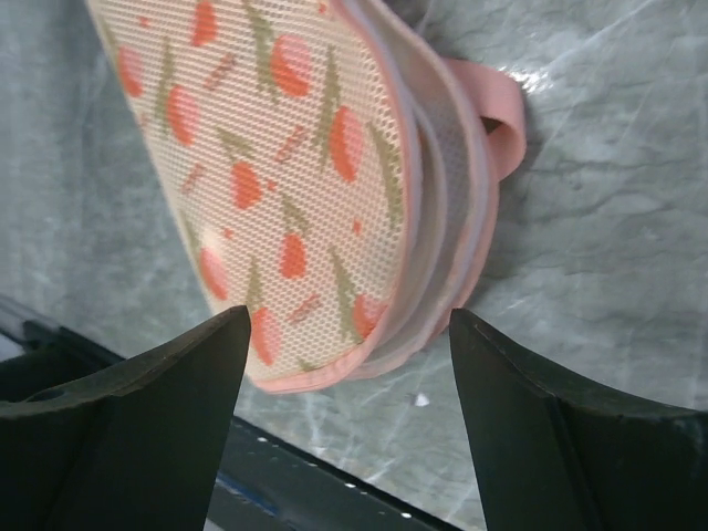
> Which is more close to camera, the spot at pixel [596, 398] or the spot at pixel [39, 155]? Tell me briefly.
Should be the spot at pixel [596, 398].
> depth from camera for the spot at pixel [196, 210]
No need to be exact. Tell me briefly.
The depth is 228 millimeters.
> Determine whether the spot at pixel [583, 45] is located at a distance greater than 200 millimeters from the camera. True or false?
False
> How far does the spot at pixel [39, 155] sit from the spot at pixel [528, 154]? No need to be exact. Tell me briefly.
I'd say 467 millimeters.
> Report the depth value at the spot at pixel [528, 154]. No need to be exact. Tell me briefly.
Maybe 180 millimeters.
